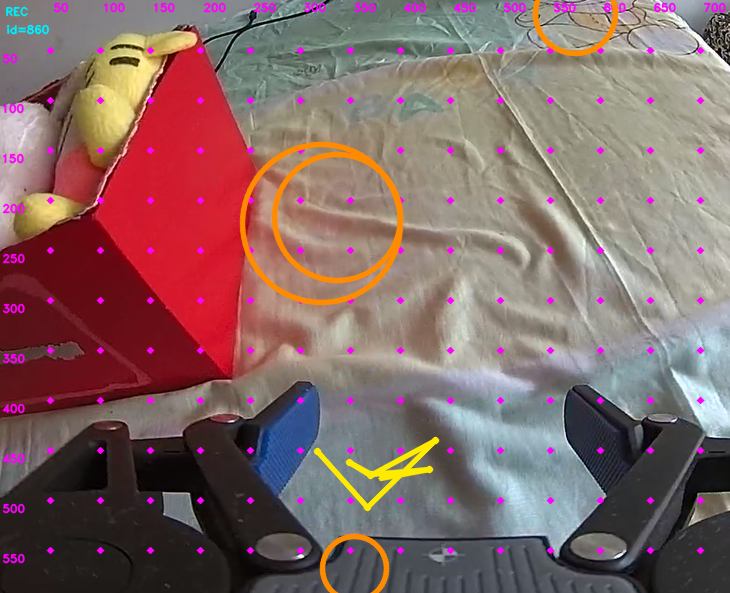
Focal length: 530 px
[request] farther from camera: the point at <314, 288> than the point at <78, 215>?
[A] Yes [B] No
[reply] [A]
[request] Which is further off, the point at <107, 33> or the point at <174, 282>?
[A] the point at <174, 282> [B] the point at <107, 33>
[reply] [B]
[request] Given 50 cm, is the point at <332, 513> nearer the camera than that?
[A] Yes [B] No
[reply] [A]
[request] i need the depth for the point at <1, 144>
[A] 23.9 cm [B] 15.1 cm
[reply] [A]
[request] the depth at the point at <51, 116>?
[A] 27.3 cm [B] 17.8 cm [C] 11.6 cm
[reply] [A]
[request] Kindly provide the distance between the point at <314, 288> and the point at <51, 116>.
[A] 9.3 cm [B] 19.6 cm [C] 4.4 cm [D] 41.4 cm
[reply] [B]
